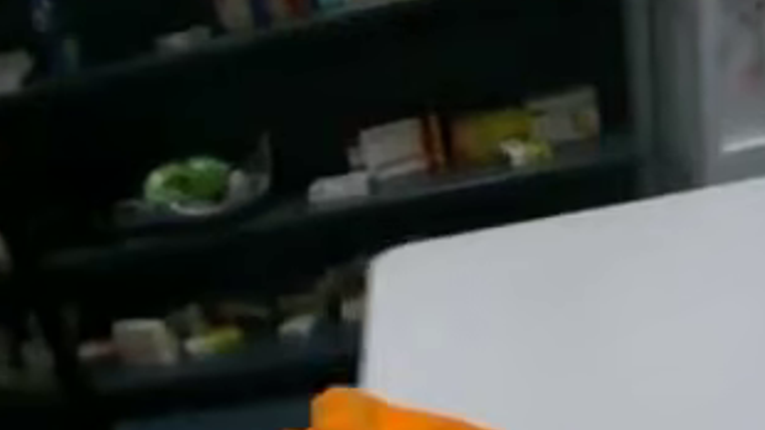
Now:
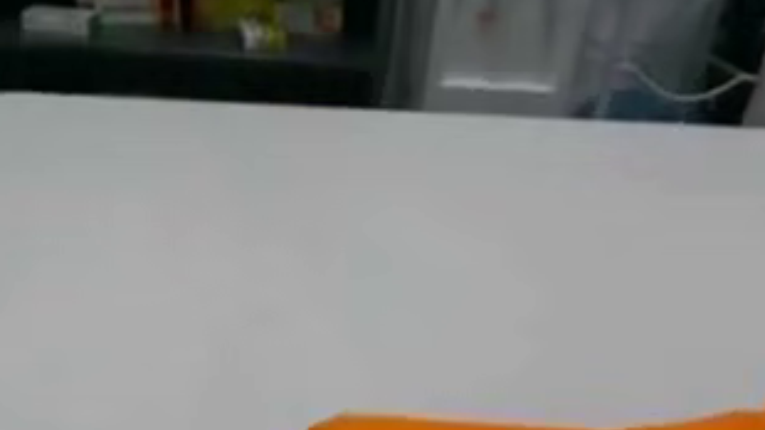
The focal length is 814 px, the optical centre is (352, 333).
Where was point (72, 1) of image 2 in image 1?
[348, 167]
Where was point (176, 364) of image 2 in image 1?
out of view
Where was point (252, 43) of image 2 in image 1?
[520, 160]
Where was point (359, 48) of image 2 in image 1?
[616, 142]
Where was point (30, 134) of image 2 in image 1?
[438, 278]
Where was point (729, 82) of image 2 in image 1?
out of view
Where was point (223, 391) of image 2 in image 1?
out of view
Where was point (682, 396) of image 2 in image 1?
out of view
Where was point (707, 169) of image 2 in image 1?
out of view
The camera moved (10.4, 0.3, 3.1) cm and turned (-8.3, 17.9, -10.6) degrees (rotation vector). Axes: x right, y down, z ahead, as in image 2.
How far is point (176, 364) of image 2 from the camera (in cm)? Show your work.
Same point in image 1: out of view, so can't triangulate
Estimated depth ~ 36.3 cm
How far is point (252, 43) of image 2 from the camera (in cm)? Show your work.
Same point in image 1: (520, 160)
Lens distortion: small
Corrected for the turn = (520, 160) rotated by (8.3, -17.9, 10.6) degrees = (306, 48)
Shift in x = 306 - 252 = 54 px
Pixels from centre = 306 - 352 = -46 px
Depth = (focal length * move right - pixels from centre * move ahead) / shift = (814 * 10.4 - (-46) * 3.1) / 54 = (8465.6 - (-142.6)) / 54 = 8608.2 / 54 = 159.4 cm
